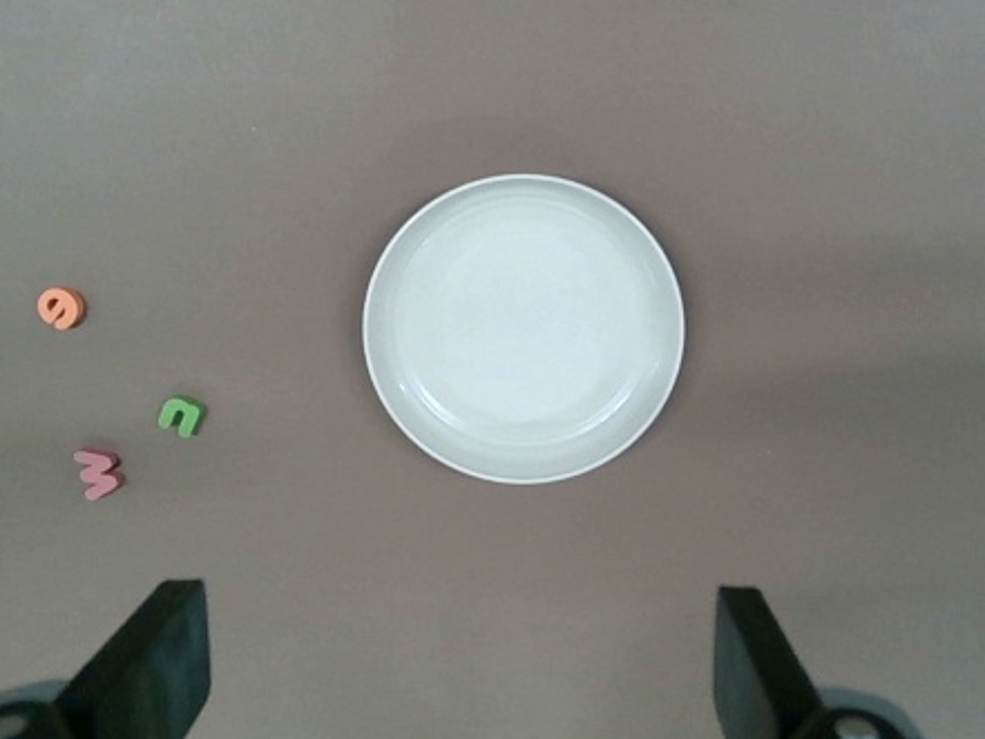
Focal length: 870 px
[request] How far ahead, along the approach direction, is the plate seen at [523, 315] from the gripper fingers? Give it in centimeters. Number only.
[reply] 39.3
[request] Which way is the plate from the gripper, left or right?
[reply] right
